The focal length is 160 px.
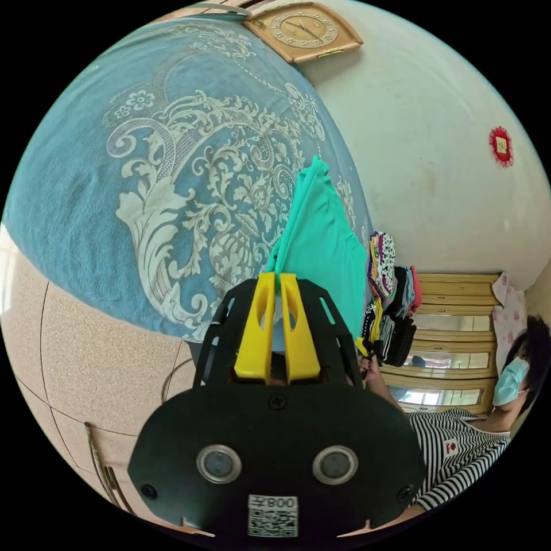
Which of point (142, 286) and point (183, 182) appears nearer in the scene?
point (142, 286)

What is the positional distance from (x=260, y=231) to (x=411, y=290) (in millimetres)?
2150

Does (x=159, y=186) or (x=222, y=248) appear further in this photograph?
(x=222, y=248)

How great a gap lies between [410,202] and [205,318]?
1.94 metres

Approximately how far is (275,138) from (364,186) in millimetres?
1336

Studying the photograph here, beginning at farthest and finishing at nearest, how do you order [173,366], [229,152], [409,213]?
[409,213]
[173,366]
[229,152]

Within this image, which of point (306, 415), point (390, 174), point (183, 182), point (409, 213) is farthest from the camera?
point (409, 213)

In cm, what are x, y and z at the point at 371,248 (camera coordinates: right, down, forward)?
(94.9, -33.1, 145.7)

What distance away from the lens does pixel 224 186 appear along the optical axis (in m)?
0.26

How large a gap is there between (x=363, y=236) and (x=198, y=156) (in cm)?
133.2

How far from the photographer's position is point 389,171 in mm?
1021

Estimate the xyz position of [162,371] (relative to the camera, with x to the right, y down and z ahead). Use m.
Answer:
(-0.738, 0.573, 0.774)

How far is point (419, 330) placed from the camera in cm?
180.0

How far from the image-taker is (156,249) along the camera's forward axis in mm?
178

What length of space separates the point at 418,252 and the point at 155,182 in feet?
8.94

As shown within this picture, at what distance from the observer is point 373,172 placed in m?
1.10

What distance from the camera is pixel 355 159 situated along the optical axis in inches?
41.28

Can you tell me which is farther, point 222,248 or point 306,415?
point 222,248

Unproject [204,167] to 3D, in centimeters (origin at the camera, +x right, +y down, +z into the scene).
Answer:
(-12.7, -19.6, 22.1)

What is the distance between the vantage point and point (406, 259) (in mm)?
1998

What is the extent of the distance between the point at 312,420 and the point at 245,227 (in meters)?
0.31

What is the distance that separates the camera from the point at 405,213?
1.34m

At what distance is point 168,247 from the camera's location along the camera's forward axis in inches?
7.52
